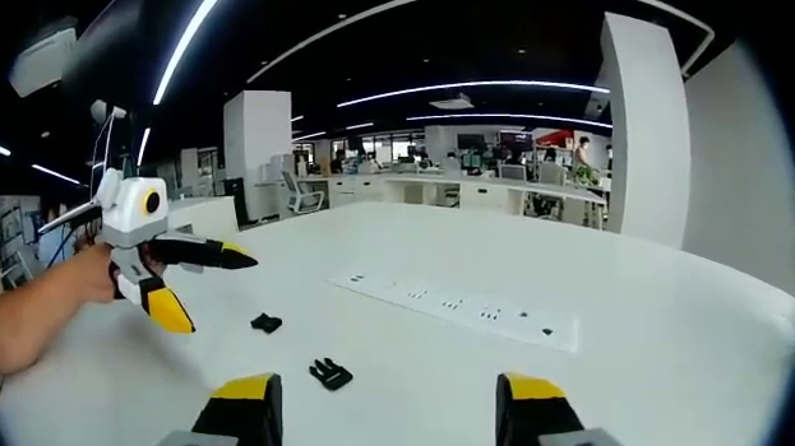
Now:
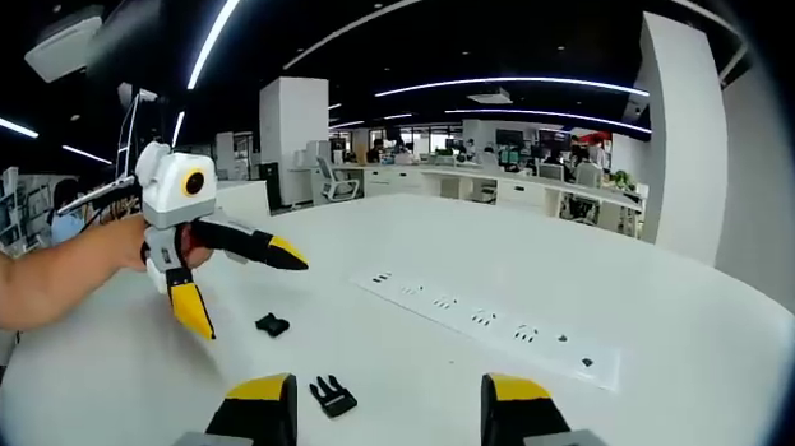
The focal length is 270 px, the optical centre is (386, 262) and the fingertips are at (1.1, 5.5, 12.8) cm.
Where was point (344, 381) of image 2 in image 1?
[339, 361]
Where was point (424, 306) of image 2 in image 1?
[399, 297]
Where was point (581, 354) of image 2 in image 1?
[541, 326]
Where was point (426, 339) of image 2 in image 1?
[404, 323]
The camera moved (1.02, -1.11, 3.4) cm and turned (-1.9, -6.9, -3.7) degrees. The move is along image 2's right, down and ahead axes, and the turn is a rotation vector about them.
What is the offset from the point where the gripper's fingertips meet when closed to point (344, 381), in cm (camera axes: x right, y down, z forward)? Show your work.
Same point in image 1: (339, 361)
Lens distortion: too large to triangulate
Depth: about 16.3 cm
Right of the camera: about -2.7 cm
Down from the camera: about 7.9 cm
Offset = (right, down, depth) - fingertips = (-2.7, 7.9, 16.3) - (1.1, 5.5, 12.8) = (-3.8, 2.4, 3.5) cm
If I closed now, would that point be between the fingertips? no
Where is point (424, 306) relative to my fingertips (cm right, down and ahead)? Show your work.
Same point in image 1: (399, 297)
Lens distortion: small
Without the rotation = (399, 297) rotated by (1.9, 6.9, 3.7) degrees = (430, 290)
Parallax in y = 290 - 306 = -16 px
Pixels from centre = 290 - 262 = 28 px
Depth = (focal length * move down - pixels from centre * move ahead) / parallax = (270 * (-1.11) - 28 * 3.4) / (-16) = (-299.7 - 95.2) / (-16) = -394.9 / (-16) = 24.7 cm
Right of the camera = (x - centre x) * depth / focal length = (424 - 386) * 24.7 / 270 = 3.5 cm
Down from the camera = (y - centre y) * depth / focal length = (306 - 262) * 24.7 / 270 = 4.0 cm
Offset = (right, down, depth) - fingertips = (3.5, 4.0, 24.7) - (1.1, 5.5, 12.8) = (2.4, -1.5, 11.9) cm
If I closed now, would that point be between the fingertips? no
